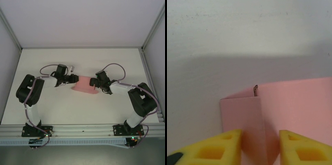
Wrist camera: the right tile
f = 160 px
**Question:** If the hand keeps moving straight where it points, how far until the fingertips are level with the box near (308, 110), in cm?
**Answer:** Approx. 2.5 cm.

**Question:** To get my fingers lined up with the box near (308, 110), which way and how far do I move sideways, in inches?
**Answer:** Right by 1.3 in.

